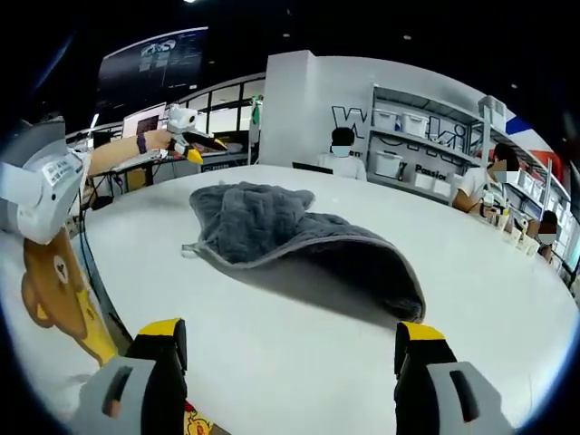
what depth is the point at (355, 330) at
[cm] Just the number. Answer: 17.0
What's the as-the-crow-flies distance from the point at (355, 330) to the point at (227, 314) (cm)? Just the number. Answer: 13.4
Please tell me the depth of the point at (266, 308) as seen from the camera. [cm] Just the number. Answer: 19.4
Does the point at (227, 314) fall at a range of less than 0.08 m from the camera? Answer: No
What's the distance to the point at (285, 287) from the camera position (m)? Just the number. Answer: 0.226
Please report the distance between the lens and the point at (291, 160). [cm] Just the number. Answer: 280.8
